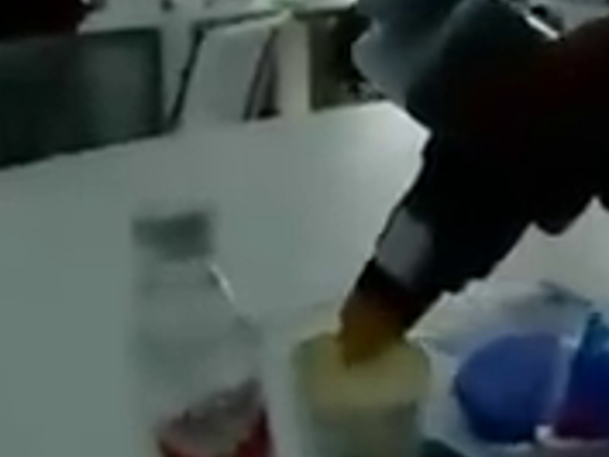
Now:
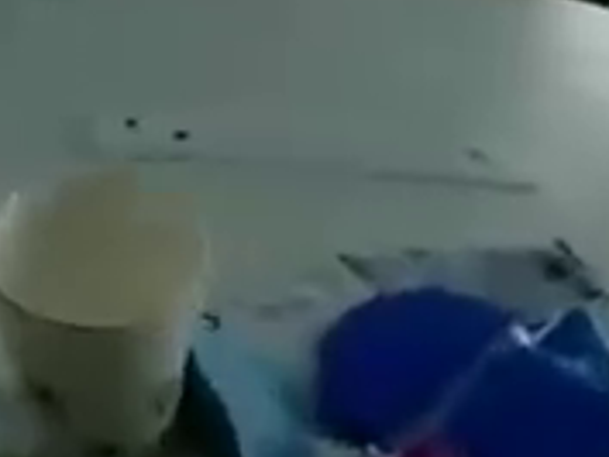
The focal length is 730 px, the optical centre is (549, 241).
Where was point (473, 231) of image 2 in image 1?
[494, 291]
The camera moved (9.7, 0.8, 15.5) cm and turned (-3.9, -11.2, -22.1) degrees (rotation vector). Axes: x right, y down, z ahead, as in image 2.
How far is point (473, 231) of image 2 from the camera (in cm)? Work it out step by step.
Match in image 1: (494, 291)
Lens distortion: small
Corrected for the turn = (494, 291) rotated by (3.9, 11.2, 22.1) degrees = (628, 245)
Parallax in x = 628 - 473 = 155 px
Pixels from centre = 628 - 549 = 79 px
Depth = (focal length * move right - pixels from centre * move ahead) / parallax = (730 * 9.7 - 79 * 15.5) / 155 = (7081 - 1224.5) / 155 = 5856.5 / 155 = 37.8 cm
